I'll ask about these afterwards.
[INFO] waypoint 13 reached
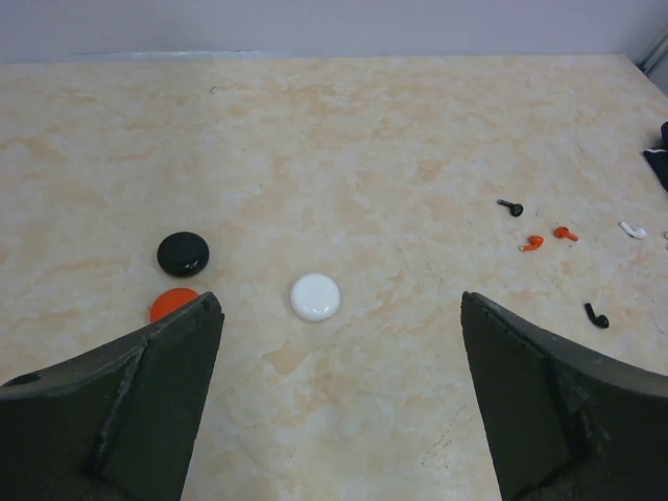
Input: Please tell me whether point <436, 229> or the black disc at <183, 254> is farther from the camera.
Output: Point <436, 229>
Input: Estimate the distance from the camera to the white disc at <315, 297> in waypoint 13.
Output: 15.8 inches
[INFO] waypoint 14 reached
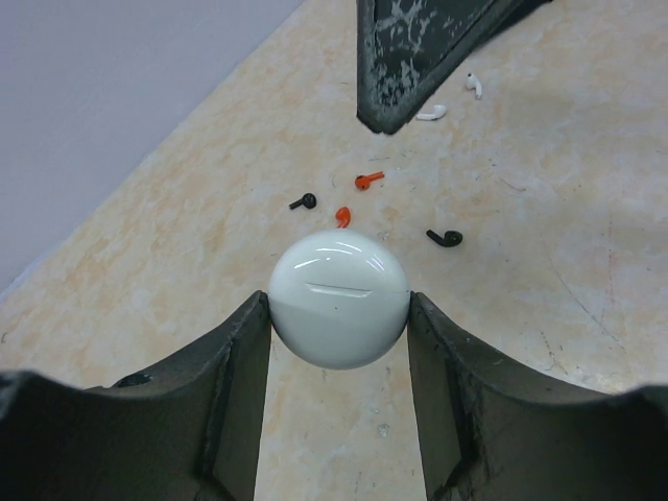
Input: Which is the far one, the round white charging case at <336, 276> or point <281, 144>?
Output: Point <281, 144>
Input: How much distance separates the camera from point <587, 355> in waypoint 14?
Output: 10.7 inches
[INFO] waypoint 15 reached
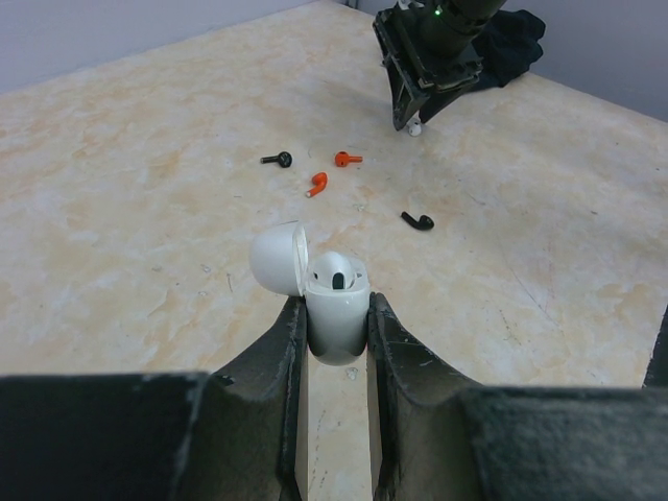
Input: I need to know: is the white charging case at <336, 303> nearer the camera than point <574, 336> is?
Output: Yes
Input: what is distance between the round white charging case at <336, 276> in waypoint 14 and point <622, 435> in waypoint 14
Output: 3.8 inches
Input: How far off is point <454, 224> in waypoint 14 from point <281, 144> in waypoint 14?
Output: 10.3 inches
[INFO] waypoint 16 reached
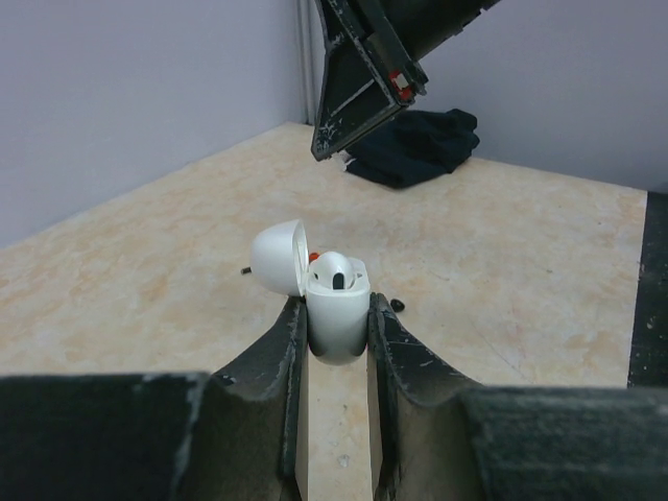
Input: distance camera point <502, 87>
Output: 28.0 inches
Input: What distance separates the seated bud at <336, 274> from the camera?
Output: 4.8 inches
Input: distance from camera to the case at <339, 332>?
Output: 4.8 inches
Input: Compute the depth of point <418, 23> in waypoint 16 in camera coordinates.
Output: 10.6 inches
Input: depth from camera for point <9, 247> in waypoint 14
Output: 21.6 inches
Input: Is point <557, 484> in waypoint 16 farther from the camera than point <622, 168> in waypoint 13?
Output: No
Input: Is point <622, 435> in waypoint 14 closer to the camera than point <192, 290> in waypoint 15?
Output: Yes
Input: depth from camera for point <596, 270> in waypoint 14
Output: 11.8 inches
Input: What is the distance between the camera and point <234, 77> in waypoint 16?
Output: 30.4 inches
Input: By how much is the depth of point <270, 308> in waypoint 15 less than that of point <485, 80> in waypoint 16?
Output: 16.2 inches
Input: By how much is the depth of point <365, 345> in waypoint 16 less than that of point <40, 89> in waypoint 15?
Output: 14.5 inches
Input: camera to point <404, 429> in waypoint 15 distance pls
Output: 2.5 inches
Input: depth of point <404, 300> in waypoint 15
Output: 12.8 inches
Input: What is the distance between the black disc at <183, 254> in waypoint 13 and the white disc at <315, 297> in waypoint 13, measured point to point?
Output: 5.3 inches
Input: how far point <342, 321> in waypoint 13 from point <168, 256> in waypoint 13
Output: 7.1 inches
